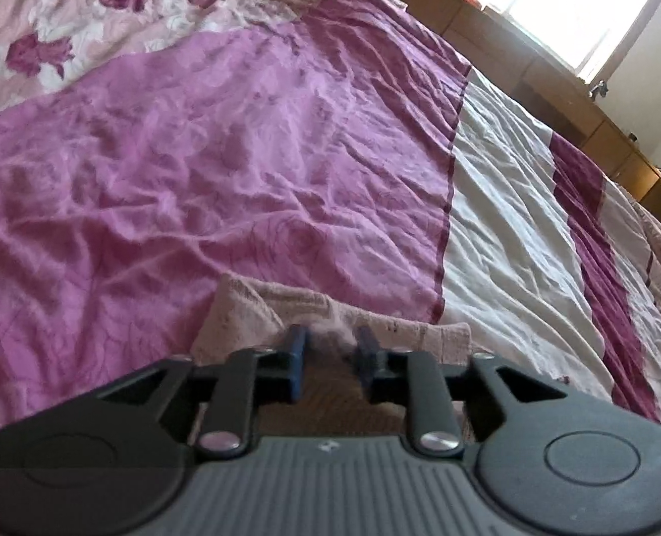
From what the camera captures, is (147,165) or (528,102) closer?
(147,165)

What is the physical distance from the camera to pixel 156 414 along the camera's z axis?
0.066m

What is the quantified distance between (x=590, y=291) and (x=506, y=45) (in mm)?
1872

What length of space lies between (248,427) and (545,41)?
2.961m

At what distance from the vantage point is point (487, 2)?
187.1 centimetres

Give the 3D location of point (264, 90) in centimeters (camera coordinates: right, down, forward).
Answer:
(-8.0, -21.3, 41.1)

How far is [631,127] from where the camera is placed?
202.4 centimetres

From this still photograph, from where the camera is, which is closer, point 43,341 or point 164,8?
point 43,341

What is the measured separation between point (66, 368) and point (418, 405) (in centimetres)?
17.2

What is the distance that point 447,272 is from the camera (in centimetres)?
35.6

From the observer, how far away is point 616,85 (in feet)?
6.205

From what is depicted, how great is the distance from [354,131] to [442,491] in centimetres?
45.3

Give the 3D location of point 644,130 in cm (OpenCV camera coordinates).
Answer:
(245.7, -101.1, 200.1)

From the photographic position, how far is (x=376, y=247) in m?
0.323

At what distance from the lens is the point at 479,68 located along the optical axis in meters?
1.810

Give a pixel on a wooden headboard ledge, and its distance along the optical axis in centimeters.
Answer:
(551, 82), 175.6 centimeters

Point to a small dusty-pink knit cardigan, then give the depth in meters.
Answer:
[253, 308], 0.203 meters

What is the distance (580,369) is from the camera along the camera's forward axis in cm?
35.5

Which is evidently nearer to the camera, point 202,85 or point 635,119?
point 202,85
